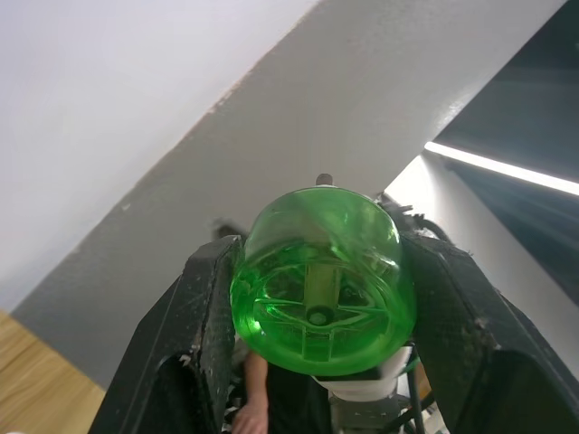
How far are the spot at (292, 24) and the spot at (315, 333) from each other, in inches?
Approximately 28.7 inches
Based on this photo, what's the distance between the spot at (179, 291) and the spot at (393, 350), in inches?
Approximately 2.2 inches
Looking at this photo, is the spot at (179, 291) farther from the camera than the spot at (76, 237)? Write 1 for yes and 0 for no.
0
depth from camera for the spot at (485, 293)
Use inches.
Approximately 2.6 inches
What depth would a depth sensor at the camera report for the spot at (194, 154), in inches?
Approximately 27.1 inches
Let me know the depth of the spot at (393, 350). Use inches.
Approximately 3.5 inches
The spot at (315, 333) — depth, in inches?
Approximately 3.5 inches
